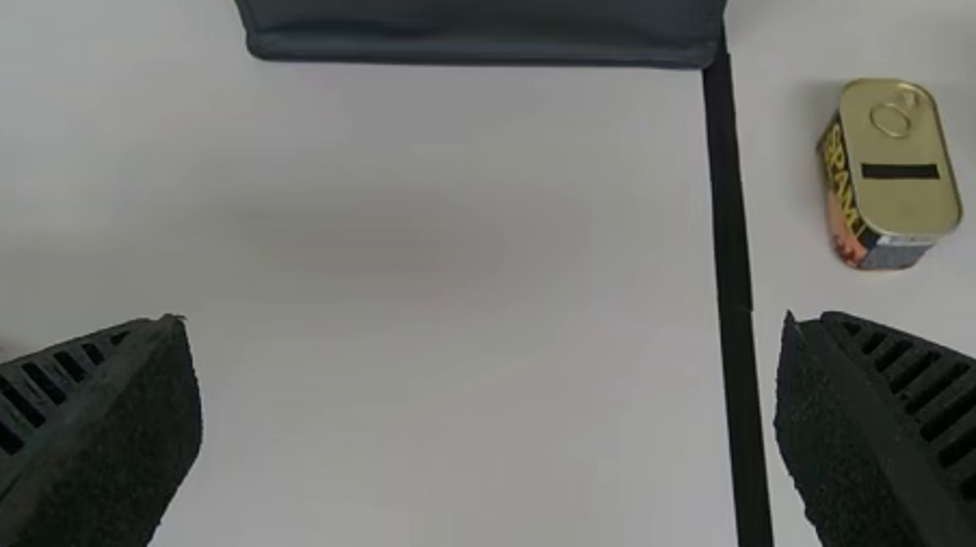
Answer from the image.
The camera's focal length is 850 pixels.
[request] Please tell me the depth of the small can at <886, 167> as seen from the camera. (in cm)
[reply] Around 46.1 centimeters
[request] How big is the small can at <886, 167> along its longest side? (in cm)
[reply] Around 10.9 centimeters
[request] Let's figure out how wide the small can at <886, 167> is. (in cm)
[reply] Around 6.6 centimeters
